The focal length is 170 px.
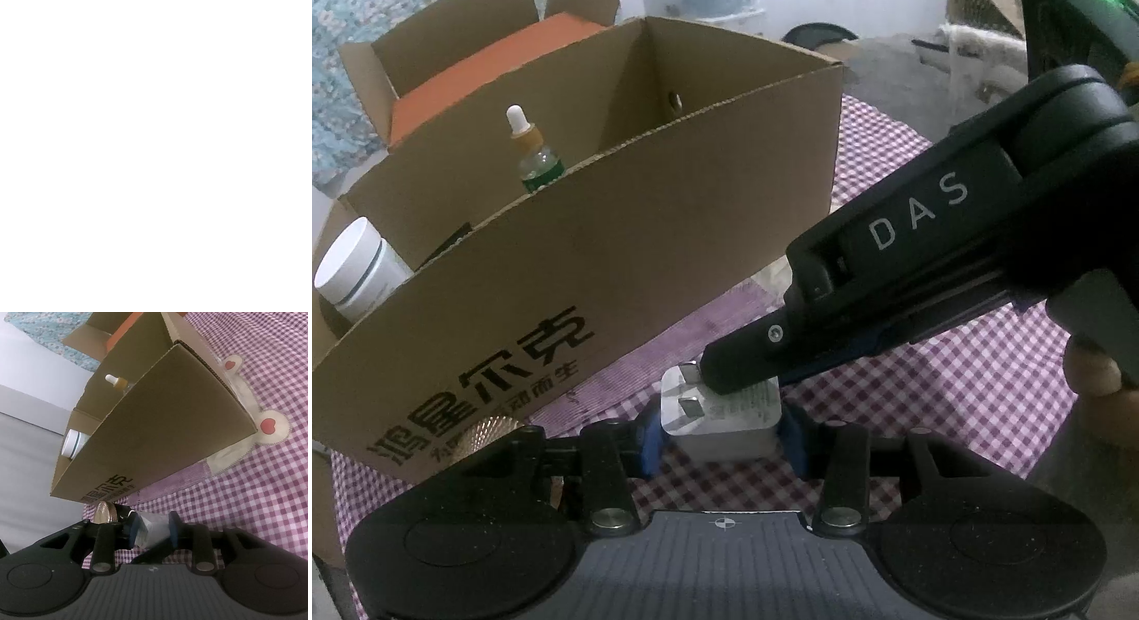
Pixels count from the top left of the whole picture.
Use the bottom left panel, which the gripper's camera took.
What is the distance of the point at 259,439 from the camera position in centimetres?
13.6

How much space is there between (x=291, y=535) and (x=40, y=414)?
1293mm

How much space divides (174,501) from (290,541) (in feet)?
0.431

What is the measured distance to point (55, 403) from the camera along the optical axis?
93.2cm

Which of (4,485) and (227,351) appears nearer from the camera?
(227,351)

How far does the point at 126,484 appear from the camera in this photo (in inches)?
9.27

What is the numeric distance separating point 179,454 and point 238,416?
6.9 cm

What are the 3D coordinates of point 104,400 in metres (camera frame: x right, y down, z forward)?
(-0.106, -0.143, 0.356)

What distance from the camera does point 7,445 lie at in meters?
0.903

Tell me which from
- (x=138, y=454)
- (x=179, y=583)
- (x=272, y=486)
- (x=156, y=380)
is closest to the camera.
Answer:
(x=179, y=583)

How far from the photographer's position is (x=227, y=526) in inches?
5.38

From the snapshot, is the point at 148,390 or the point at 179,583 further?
the point at 148,390

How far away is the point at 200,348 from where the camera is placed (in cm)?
11.2

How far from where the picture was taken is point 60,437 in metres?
1.203

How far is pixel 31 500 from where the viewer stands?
0.943m

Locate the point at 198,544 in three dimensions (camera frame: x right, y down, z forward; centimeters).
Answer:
(2.0, 3.5, 7.3)

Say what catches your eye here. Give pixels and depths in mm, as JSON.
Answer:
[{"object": "carton", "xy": [155, 418], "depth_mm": 125}, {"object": "purple checked cloth", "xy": [273, 477], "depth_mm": 118}, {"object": "gold knurled lid", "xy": [105, 511], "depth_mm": 226}, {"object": "adapter", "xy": [154, 525], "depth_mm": 126}]

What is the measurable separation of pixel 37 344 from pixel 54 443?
34.49 inches
